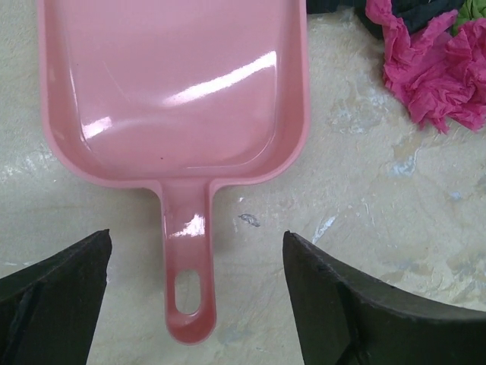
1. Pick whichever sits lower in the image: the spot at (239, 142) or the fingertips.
In the image, the fingertips appear lower than the spot at (239, 142).
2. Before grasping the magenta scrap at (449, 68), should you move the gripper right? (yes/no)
Yes
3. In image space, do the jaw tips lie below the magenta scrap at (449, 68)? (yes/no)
Yes.
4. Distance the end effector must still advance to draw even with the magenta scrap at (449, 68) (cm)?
The magenta scrap at (449, 68) is 10.9 centimeters ahead.
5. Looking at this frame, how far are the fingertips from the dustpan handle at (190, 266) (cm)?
Approximately 3.3 centimeters.
